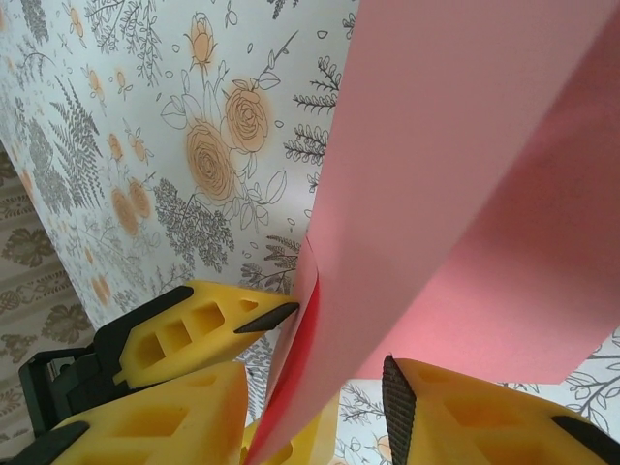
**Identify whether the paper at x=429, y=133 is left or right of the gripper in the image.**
Right.

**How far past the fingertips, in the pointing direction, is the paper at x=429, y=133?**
Around 31 millimetres.

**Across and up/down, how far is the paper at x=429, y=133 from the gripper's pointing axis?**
30 millimetres right, then 53 millimetres up.

